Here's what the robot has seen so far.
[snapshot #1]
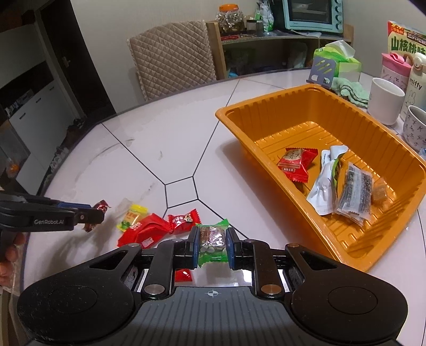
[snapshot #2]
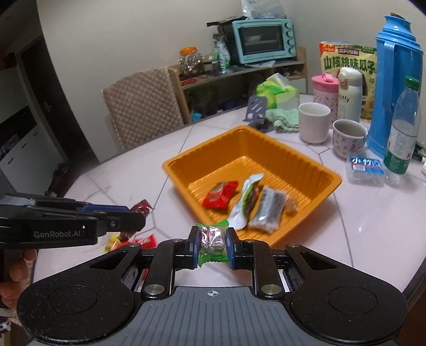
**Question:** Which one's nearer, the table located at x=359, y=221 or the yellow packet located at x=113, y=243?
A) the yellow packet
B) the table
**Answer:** B

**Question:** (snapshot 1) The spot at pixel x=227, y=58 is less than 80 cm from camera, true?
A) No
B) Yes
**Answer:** A

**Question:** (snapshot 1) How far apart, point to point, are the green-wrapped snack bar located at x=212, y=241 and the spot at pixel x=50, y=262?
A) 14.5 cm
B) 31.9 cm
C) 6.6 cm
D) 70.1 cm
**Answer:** B

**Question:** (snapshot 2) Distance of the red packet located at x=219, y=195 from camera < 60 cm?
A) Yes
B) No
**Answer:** A

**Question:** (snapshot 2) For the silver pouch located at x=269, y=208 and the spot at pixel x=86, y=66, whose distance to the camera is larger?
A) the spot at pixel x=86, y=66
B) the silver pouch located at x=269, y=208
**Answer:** A

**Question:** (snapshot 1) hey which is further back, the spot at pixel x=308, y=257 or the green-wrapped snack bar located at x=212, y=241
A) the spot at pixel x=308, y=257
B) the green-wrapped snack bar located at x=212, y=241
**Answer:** B

